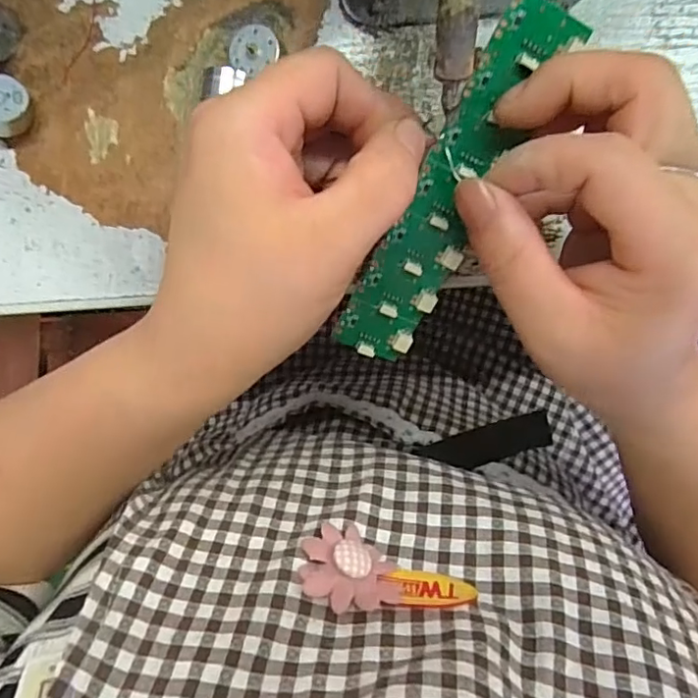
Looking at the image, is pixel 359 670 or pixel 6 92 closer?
pixel 359 670

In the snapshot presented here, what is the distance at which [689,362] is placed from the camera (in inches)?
7.53

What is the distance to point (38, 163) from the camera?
10.13 inches

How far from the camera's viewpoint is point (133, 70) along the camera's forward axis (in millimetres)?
249

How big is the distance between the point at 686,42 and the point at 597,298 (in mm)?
153

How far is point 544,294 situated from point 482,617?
113 mm

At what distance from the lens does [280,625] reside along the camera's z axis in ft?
0.626

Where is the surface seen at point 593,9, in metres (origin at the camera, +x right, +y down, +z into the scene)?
(0.108, -0.151, 0.243)

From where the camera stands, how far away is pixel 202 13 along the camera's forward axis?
0.246 metres

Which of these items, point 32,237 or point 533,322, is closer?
point 533,322

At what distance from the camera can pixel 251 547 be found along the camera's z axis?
0.215m

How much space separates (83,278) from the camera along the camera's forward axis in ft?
0.859

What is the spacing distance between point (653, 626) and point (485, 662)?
0.228 feet

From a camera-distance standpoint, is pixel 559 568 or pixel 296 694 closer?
pixel 296 694

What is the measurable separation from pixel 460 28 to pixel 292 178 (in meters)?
0.064

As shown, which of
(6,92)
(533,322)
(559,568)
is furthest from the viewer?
(6,92)

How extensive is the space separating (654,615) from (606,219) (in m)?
0.145

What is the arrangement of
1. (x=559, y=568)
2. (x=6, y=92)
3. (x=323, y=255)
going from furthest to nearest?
(x=6, y=92), (x=559, y=568), (x=323, y=255)

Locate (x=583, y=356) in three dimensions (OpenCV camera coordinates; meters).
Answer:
(0.076, 0.002, 0.183)

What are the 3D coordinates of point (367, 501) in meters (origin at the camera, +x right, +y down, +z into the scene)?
(0.008, 0.062, 0.235)

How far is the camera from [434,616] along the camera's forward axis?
0.198m

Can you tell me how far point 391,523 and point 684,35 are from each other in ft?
0.811

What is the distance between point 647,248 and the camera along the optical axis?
160 mm
